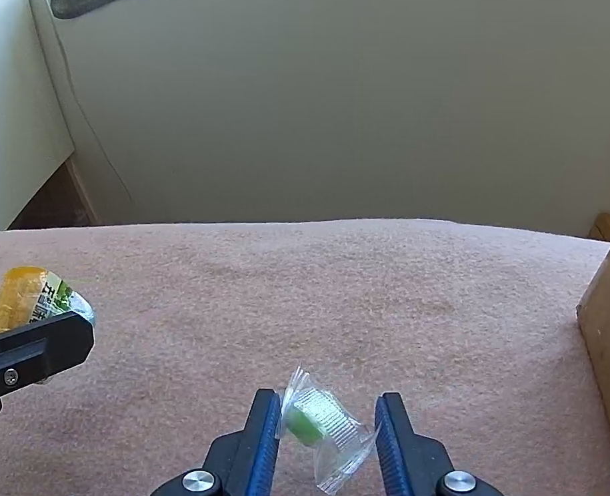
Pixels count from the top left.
Q: the camera and the surface at (x=51, y=416) less than 30 cm apart?
(a) No
(b) Yes
A: b
Q: How far into the scene is the surface at (x=525, y=130), counting from the camera?
(a) 55 cm
(b) 102 cm
(c) 30 cm
(d) 16 cm
A: a
Q: Measure the surface at (x=525, y=130) to the surface at (x=521, y=277), straight line.
(a) 48 cm
(b) 21 cm
(c) 32 cm
(d) 14 cm
A: a
Q: How far back from the lens is the surface at (x=48, y=235)?
(a) 49 cm
(b) 6 cm
(c) 24 cm
(d) 12 cm
A: c
Q: Compare the depth of the surface at (x=100, y=397) and the surface at (x=521, y=277). Which is farther?
(a) the surface at (x=100, y=397)
(b) the surface at (x=521, y=277)
A: b
Q: Tell me the distance from the viewpoint to the surface at (x=456, y=89).
(a) 12 cm
(b) 110 cm
(c) 25 cm
(d) 53 cm
A: d
Q: What is the distance between the surface at (x=335, y=128) and the surface at (x=48, y=235), measured point to point?
(a) 27 cm
(b) 45 cm
(c) 10 cm
(d) 16 cm
A: b
Q: Need depth of the surface at (x=335, y=128) from the camera.
(a) 59 cm
(b) 90 cm
A: a
